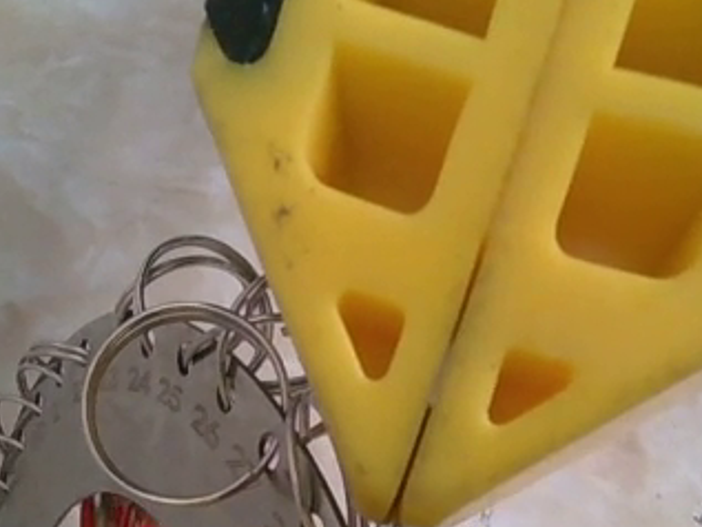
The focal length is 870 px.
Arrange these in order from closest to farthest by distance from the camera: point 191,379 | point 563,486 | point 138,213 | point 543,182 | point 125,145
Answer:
point 543,182 < point 191,379 < point 563,486 < point 138,213 < point 125,145

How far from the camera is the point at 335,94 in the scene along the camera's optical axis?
0.068 m

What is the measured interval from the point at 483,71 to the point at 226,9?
0.020 metres

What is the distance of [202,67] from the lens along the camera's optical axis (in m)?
0.067

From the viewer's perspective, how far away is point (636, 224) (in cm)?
6.8

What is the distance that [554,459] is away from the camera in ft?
0.207

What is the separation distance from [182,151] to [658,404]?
11.63 inches

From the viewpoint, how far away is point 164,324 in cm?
11.0

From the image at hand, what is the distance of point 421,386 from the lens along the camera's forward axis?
63 millimetres

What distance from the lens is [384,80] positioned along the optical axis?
6.6 centimetres

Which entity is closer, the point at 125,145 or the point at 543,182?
the point at 543,182

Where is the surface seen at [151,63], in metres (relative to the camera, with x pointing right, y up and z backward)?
(-0.085, 0.085, -0.383)

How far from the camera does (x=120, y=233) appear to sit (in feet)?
0.989

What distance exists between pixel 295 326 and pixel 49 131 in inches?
11.67

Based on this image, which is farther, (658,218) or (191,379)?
(191,379)

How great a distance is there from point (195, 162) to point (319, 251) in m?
0.281

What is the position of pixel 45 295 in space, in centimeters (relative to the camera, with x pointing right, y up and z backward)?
(-9.6, -1.0, -27.5)

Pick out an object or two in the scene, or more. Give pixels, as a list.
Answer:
- keyring [195,426]
